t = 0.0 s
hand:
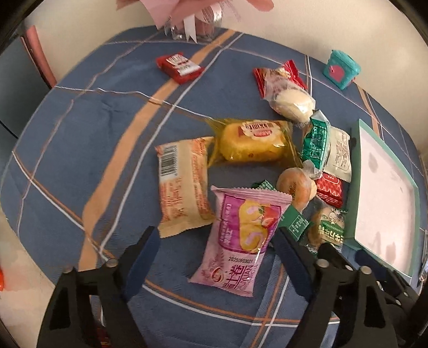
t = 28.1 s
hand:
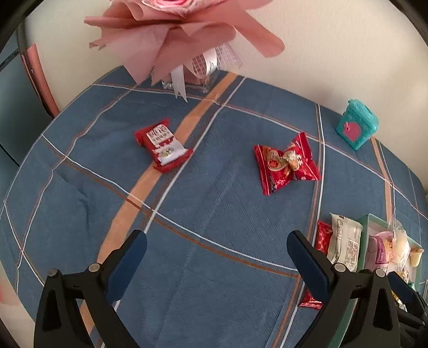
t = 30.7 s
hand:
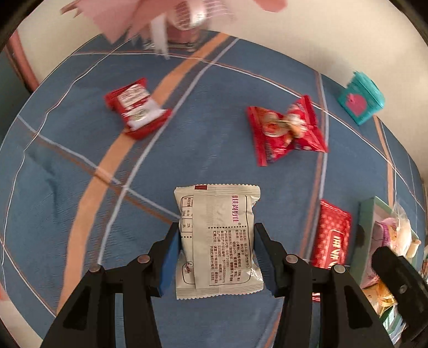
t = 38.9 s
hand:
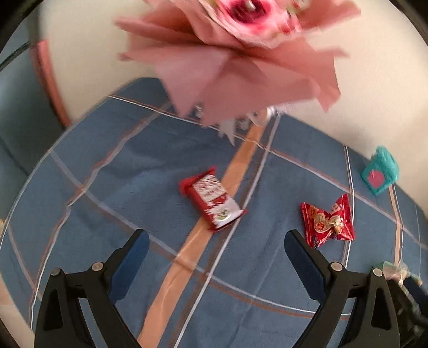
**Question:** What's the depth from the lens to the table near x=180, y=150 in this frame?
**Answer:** 27.3 cm

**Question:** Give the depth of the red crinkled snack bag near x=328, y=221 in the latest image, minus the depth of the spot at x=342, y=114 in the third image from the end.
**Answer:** -16.2 cm

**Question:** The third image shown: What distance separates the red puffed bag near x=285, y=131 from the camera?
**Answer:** 15.7 cm

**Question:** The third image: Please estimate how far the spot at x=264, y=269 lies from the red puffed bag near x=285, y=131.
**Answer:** 13.1 cm

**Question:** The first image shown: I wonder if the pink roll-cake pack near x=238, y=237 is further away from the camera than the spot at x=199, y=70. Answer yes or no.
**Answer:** no

